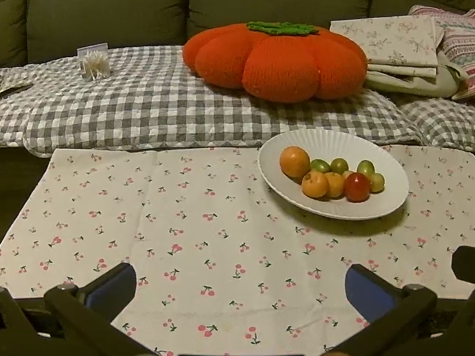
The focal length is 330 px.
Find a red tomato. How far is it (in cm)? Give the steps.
Position in the image: (357, 185)
Edges: (357, 172), (357, 202)
Size in the image = 202 - 172 = 30 px
Physical size ≈ 3.9 cm
Depth = focal length × physical size / size in the image = 330 × 3.9 / 30 = 42.9 cm
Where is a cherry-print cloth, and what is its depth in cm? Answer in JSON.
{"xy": [238, 272], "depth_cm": 33.9}
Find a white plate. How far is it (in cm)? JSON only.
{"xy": [323, 144], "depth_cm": 50.8}
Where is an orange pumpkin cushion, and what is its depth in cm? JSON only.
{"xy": [277, 61], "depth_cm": 50.2}
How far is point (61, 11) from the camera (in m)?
0.853
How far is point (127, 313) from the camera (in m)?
0.289
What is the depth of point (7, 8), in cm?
80.9
